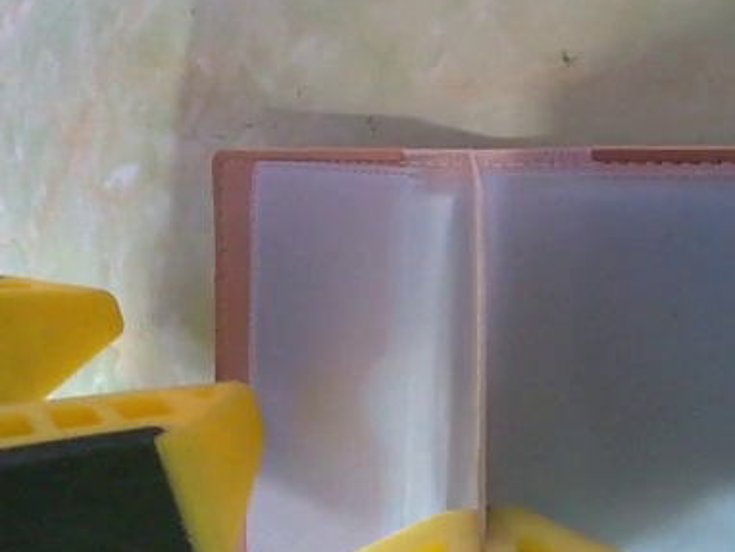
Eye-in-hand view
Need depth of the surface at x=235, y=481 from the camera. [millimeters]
154

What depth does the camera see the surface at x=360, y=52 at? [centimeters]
16.8

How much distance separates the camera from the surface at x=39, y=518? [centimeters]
12.3

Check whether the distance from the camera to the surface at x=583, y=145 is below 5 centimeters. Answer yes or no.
no

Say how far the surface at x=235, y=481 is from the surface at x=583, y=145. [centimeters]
9.4

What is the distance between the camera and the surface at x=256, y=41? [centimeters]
20.1

